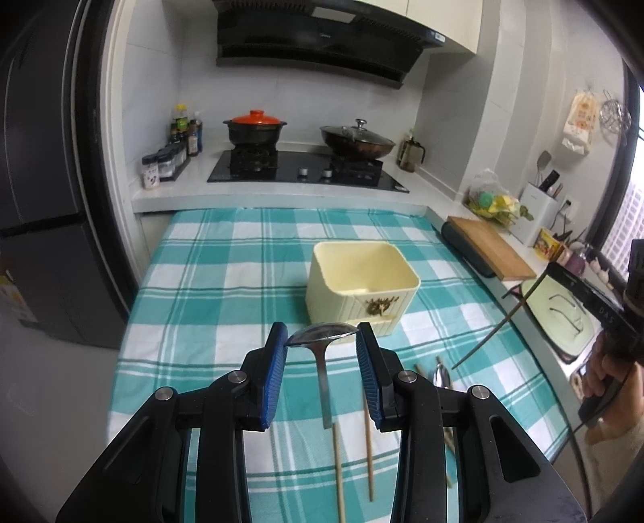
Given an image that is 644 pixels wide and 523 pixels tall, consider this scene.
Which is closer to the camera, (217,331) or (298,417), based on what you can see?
(298,417)

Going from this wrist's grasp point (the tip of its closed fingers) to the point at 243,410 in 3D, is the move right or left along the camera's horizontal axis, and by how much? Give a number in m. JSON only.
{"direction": "left", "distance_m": 0.023}

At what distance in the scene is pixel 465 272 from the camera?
2.083 ft

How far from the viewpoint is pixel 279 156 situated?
38.94 inches

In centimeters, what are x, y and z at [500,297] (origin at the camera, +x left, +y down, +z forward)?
(-47.1, 8.1, 52.4)

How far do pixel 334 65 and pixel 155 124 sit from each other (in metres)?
0.774

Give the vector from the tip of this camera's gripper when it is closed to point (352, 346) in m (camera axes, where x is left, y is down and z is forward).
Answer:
(-0.055, 0.101, 0.273)

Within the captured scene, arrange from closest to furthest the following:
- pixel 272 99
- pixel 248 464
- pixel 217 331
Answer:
pixel 248 464 < pixel 217 331 < pixel 272 99

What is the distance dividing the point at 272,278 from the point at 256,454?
33.7 centimetres

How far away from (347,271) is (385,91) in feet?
3.576

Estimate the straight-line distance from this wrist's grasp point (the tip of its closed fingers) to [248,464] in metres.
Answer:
0.252

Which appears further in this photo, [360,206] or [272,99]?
[272,99]

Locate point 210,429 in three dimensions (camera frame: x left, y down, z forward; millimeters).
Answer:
(29, 43, 50)

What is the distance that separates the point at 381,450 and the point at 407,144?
1284 millimetres

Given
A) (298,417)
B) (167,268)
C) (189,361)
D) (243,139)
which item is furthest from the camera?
(243,139)

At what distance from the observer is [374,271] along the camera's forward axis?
485 millimetres

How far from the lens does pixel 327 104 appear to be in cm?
102.2

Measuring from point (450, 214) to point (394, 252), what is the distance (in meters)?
0.534

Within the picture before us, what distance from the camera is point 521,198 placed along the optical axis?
0.757m

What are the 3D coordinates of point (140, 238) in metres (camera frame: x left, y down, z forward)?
(0.587, -0.092, 0.654)

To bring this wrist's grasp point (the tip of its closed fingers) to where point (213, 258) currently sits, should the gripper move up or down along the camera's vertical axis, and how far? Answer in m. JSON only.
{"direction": "up", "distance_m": 0.052}

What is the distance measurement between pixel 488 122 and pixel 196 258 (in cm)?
113.9

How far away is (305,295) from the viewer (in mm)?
480

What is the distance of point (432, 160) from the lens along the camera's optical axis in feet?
3.469

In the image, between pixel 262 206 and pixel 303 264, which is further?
pixel 262 206

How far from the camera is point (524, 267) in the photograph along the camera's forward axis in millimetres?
574

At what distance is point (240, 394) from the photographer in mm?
69
